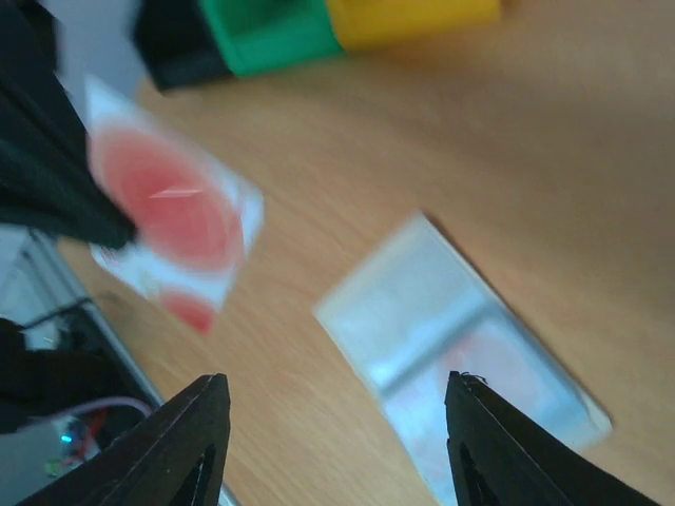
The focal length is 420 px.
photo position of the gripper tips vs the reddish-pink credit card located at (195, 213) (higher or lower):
lower
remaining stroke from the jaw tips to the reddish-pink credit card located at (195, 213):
5 cm
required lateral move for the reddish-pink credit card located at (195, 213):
left
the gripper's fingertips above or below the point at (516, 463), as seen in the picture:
above
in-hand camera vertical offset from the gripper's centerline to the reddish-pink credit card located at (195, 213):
up: 3 cm
